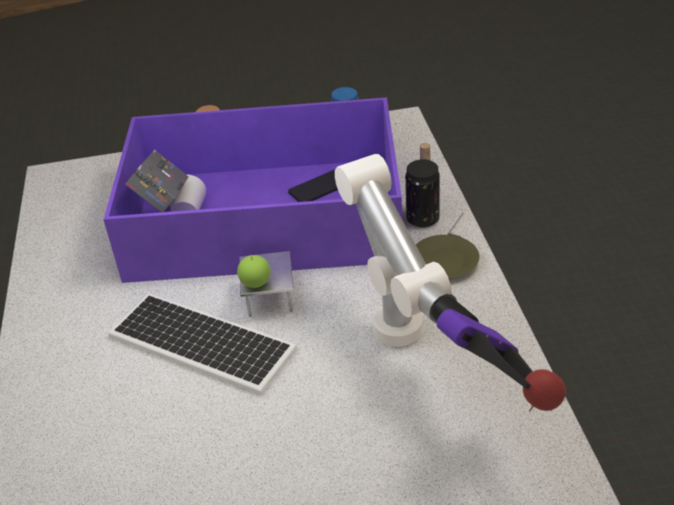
Checking: how far is the spot at (178, 357) from my camera right now?
(A) 5.6 ft
(B) 9.2 ft
A
I want to know how far the box near (157, 181) is from the camera.
(A) 12.2 ft
(B) 49.3 ft
(C) 24.5 ft
(D) 6.1 ft
D
Pick the nearer of the jar near (422, 193) and the spot at (273, 378).
(A) the jar near (422, 193)
(B) the spot at (273, 378)
B
Looking at this photo, what's the depth of the phone near (314, 188)?
(A) 6.9 ft
(B) 3.5 ft
A
